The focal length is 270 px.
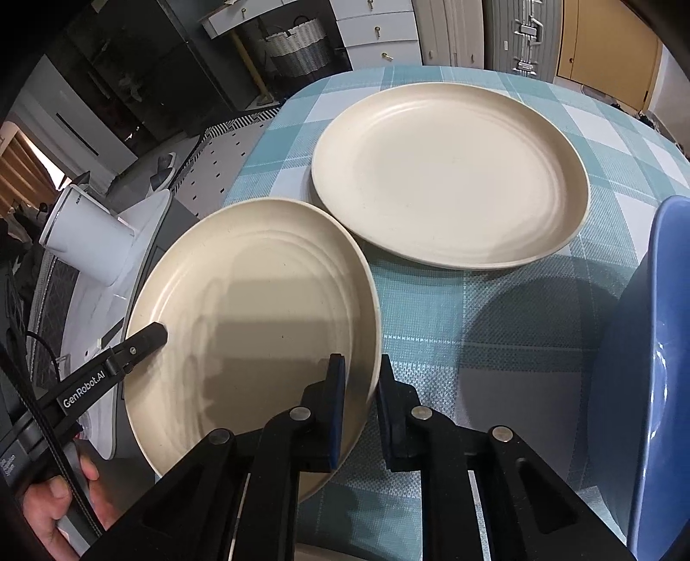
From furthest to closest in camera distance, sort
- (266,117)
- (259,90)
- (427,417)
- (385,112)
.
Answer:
1. (259,90)
2. (266,117)
3. (385,112)
4. (427,417)

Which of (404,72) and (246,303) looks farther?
(404,72)

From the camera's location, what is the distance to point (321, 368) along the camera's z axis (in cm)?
13.3

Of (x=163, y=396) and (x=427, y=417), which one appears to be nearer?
(x=427, y=417)

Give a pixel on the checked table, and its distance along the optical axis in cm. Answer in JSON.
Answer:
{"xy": [495, 320], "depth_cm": 12.6}

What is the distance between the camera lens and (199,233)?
0.170 meters

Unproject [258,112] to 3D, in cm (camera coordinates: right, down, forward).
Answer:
(-56.4, -106.4, 116.1)

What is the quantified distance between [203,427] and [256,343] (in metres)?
0.067

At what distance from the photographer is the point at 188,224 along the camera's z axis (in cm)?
48.6

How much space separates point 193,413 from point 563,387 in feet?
0.727

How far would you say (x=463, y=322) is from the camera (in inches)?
5.14

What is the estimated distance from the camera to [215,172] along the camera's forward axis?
1014 mm

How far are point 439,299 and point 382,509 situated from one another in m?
0.118

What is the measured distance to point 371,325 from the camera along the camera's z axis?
125 millimetres

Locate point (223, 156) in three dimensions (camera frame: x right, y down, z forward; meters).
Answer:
(-0.663, -0.702, 1.055)

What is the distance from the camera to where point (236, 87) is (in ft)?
3.526

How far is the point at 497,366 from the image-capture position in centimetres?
11.8

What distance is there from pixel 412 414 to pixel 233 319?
129mm
